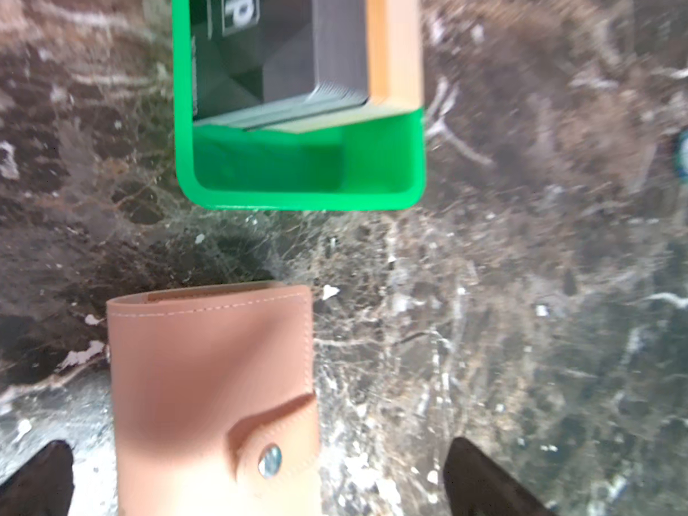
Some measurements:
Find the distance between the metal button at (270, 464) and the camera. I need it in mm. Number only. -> 129
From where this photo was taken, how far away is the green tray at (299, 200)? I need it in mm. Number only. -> 128
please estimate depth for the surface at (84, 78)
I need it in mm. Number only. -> 121
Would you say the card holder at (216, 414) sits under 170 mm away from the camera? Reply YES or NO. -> YES
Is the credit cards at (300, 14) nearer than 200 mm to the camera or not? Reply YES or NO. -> YES
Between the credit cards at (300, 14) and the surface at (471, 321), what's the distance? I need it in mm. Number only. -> 175
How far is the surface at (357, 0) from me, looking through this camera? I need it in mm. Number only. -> 136
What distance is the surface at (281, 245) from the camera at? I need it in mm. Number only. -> 168
